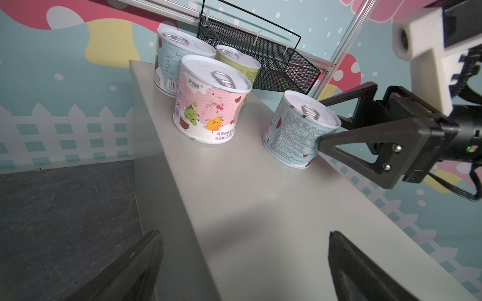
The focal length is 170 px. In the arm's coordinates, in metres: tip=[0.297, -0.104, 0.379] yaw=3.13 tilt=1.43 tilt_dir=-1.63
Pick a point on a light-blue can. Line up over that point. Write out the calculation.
Light-blue can: pixel (303, 120)
Going straight down, the gripper lands at: (231, 260)
Offset right in the picture ≈ 0.056 m
Offset up in the picture ≈ 0.109 m
Picture right, in the arm's axes = (cos(yaw), sin(yaw)) = (cos(3.13), sin(3.13)) = (-1.000, 0.012)
Picture up, in the arm's axes = (-sin(yaw), cos(yaw)) = (-0.012, -1.000)
Move = offset right × picture right + offset up × picture up = 0.056 × (-1.000, 0.012) + 0.109 × (-0.012, -1.000) = (-0.057, -0.108) m
Target = tip + move = (0.297, -0.104) + (-0.057, -0.108) = (0.240, -0.212) m
Distance to move = √((-0.057)² + (-0.108)²) = 0.122 m
Lined up already (within 0.02 m)? 0.122 ≥ 0.02, so no
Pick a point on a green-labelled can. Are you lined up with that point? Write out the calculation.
Green-labelled can: pixel (228, 54)
Going straight down, the gripper lands at: (231, 260)
Offset right in the picture ≈ -0.038 m
Offset up in the picture ≈ 0.234 m
Picture right, in the arm's axes = (cos(yaw), sin(yaw)) = (cos(3.13), sin(3.13)) = (-1.000, 0.012)
Picture up, in the arm's axes = (-sin(yaw), cos(yaw)) = (-0.012, -1.000)
Move = offset right × picture right + offset up × picture up = -0.038 × (-1.000, 0.012) + 0.234 × (-0.012, -1.000) = (0.035, -0.234) m
Target = tip + move = (0.297, -0.104) + (0.035, -0.234) = (0.332, -0.338) m
Distance to move = √(0.035² + (-0.234)²) = 0.237 m
Lined up (within 0.02 m)? 0.237 ≥ 0.02, so no
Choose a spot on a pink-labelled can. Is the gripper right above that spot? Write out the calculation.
Pink-labelled can: pixel (213, 90)
Going straight down, the gripper lands at: (231, 260)
Offset right in the picture ≈ -0.039 m
Offset up in the picture ≈ 0.101 m
Picture right, in the arm's axes = (cos(yaw), sin(yaw)) = (cos(3.13), sin(3.13)) = (-1.000, 0.012)
Picture up, in the arm's axes = (-sin(yaw), cos(yaw)) = (-0.012, -1.000)
Move = offset right × picture right + offset up × picture up = -0.039 × (-1.000, 0.012) + 0.101 × (-0.012, -1.000) = (0.038, -0.101) m
Target = tip + move = (0.297, -0.104) + (0.038, -0.101) = (0.335, -0.205) m
Distance to move = √(0.038² + (-0.101)²) = 0.108 m
Lined up (within 0.02 m)? 0.108 ≥ 0.02, so no
